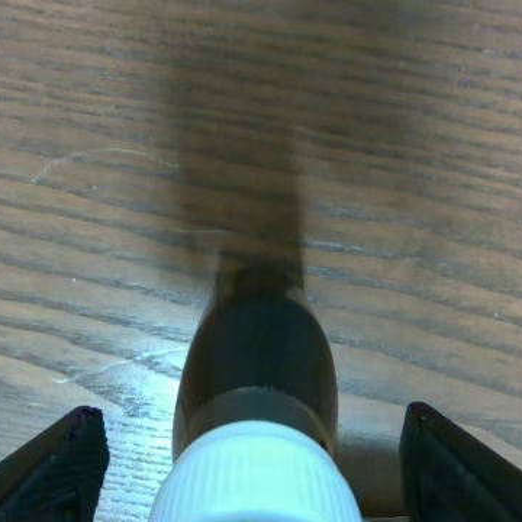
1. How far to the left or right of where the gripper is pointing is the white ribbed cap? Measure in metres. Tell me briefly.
0.003 m right to line up with the white ribbed cap.
